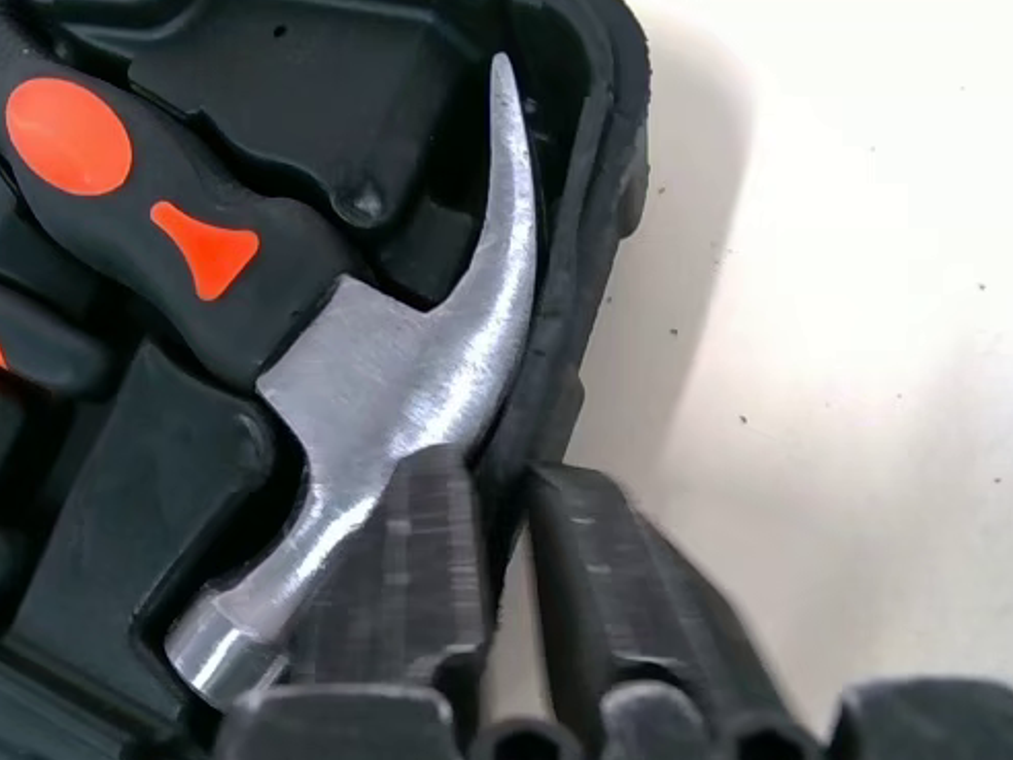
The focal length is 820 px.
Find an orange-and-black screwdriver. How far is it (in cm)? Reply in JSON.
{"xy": [120, 182], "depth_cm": 12.4}
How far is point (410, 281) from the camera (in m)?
0.12
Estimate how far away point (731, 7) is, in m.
0.14
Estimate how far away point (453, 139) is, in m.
0.12
